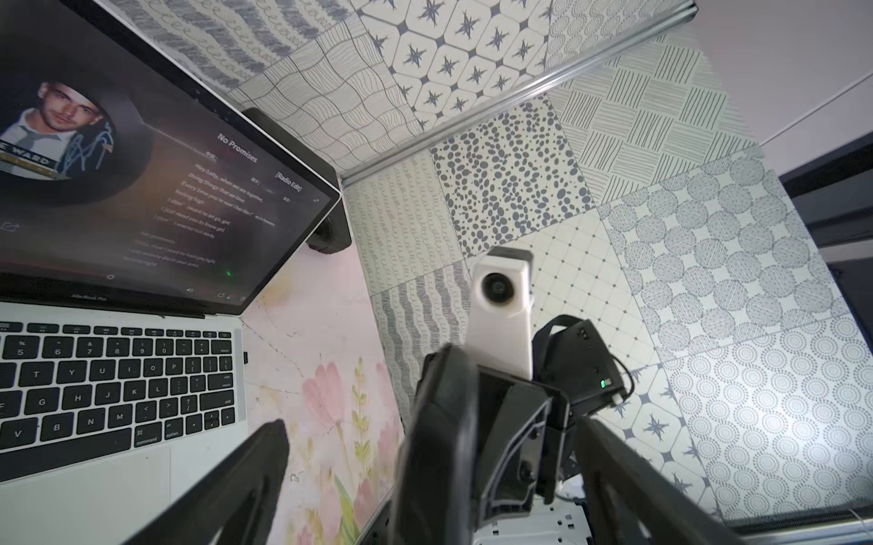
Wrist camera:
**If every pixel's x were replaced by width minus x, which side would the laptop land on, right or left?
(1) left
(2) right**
(2)

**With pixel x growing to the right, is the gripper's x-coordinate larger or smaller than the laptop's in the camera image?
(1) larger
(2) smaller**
(1)

